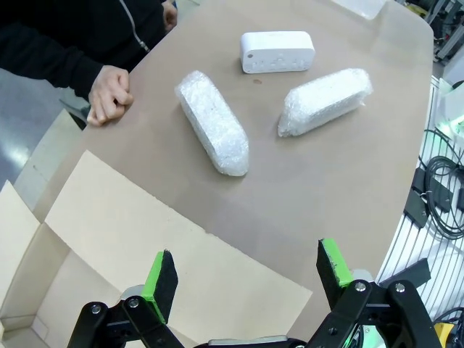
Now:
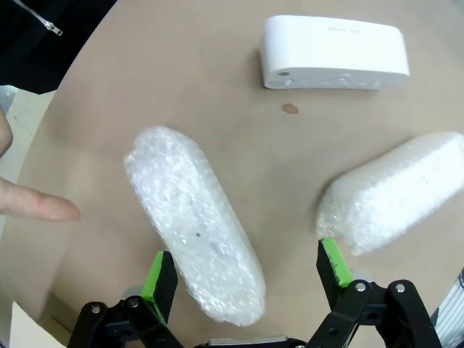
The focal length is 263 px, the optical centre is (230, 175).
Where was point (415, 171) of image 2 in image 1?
[321, 82]
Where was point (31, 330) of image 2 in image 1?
[89, 172]
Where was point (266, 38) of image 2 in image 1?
[241, 43]
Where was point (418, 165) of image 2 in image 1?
[323, 80]
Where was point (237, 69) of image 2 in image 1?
[229, 66]
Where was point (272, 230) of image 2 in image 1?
[253, 140]
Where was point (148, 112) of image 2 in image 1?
hidden
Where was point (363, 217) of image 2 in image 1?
[295, 100]
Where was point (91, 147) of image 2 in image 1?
[146, 104]
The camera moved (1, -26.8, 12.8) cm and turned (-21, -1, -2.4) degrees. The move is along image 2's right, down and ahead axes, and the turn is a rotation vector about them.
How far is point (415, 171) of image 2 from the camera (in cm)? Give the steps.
In image 1: (321, 82)
Lens distortion: too large to triangulate
Estimated depth ≈ 17.9 cm
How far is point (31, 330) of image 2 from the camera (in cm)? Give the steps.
In image 1: (89, 172)
Lens distortion: too large to triangulate
Estimated depth ≈ 16.2 cm
